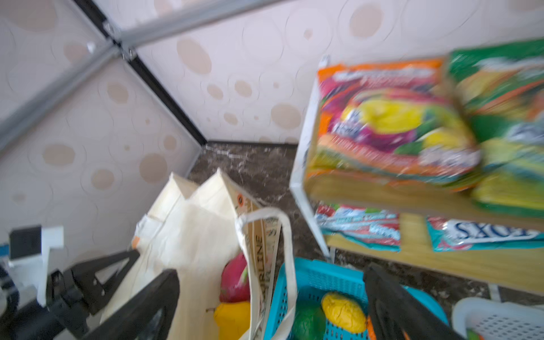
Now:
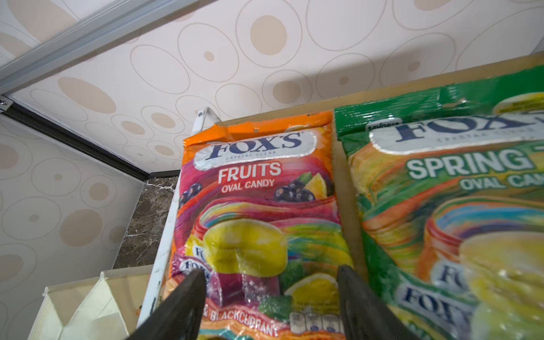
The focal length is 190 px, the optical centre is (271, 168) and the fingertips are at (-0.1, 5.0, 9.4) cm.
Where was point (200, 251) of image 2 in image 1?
[356, 113]
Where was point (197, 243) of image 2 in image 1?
[354, 109]
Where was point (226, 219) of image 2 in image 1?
[375, 98]
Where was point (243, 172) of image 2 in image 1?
[380, 80]
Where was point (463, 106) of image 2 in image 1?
out of view
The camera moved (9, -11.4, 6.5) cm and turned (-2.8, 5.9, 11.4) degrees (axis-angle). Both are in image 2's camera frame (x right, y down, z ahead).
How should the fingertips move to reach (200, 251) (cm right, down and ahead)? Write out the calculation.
Match in image 1: (356, 113)
Lens distortion: small
With the camera's turn undone = (356, 113) rotated by (2.8, -5.9, -11.4) degrees = (322, 91)
Shift in y = 91 − 251 = -160 px
Pixels from centre = 91 − 168 = -77 px
Depth = (focal length × move down − pixels from centre × move ahead) / shift = (190 × (-11.4) − (-77) × 6.5) / (-160) = (-2166 − (-500.5)) / (-160) = -1665.5 / (-160) = 10.4 cm
Right of the camera ≈ -3.9 cm
Down from the camera ≈ 4.2 cm
From the fingertips = (right, down, depth) − fingertips = (-3.9, 4.2, 10.4) − (-0.1, 5.0, 9.4) = (-3.8, -0.8, 1.0) cm
Between the fingers? maybe
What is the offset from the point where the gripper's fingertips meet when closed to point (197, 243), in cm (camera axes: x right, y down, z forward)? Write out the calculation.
Match in image 1: (354, 109)
Lens distortion: small
With the camera's turn undone = (354, 109) rotated by (2.8, -5.9, -11.4) degrees = (319, 88)
Shift in y = 88 − 243 = -155 px
Pixels from centre = 88 − 168 = -80 px
Depth = (focal length × move down − pixels from centre × move ahead) / shift = (190 × (-11.4) − (-80) × 6.5) / (-155) = (-2166 − (-520)) / (-155) = -1646 / (-155) = 10.6 cm
Right of the camera ≈ -4.1 cm
Down from the camera ≈ 3.9 cm
From the fingertips = (right, down, depth) − fingertips = (-4.1, 3.9, 10.6) − (-0.1, 5.0, 9.4) = (-4.0, -1.1, 1.2) cm
Between the fingers? no
